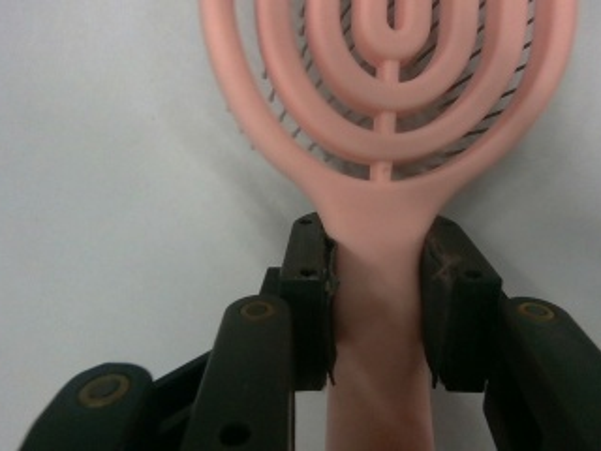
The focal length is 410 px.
<question>how far away is the pink handle at (380, 282) from the camera in this shot
Measure in cm.</question>
<answer>That's 8.2 centimetres.</answer>
<question>Which one is closer to the lens, point (126, 64) or point (532, 327), in this image?</question>
<answer>Point (532, 327) is nearer.</answer>
<question>So how far away from us is point (109, 284) in this picture (cm)?</question>
<answer>About 11.8 centimetres from the camera.</answer>
<question>Which has the larger depth value, point (384, 335) or point (10, 138)?</question>
<answer>Point (10, 138) is further away.</answer>
<question>Please determine how far apart the pink handle at (380, 282) and point (126, 64) are. Measure in cm.</question>
<answer>Looks like 9.0 centimetres.</answer>
<question>Point (47, 156) vs point (320, 66), which is nearer the lens?</question>
<answer>That would be point (320, 66).</answer>
